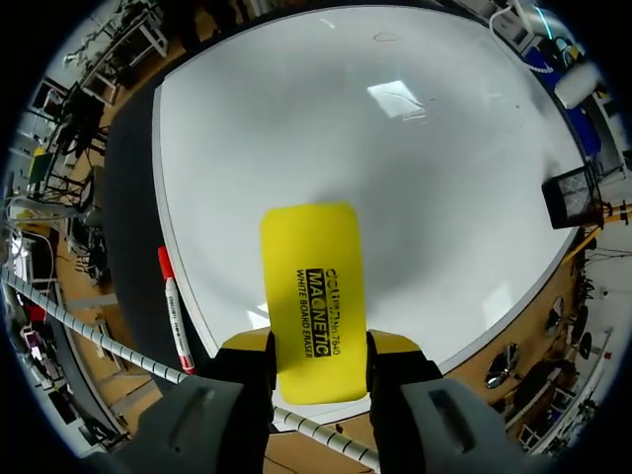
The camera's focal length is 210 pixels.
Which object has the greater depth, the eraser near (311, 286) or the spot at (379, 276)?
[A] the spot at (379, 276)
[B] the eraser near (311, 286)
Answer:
A
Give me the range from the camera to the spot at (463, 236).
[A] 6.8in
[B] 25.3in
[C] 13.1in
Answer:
A
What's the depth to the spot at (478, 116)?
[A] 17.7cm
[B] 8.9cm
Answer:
A
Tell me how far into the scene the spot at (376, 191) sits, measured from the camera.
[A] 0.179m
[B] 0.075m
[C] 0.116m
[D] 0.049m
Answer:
A
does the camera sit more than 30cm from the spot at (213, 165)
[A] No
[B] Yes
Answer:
A
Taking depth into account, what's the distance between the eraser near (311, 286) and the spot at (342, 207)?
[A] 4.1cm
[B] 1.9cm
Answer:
A
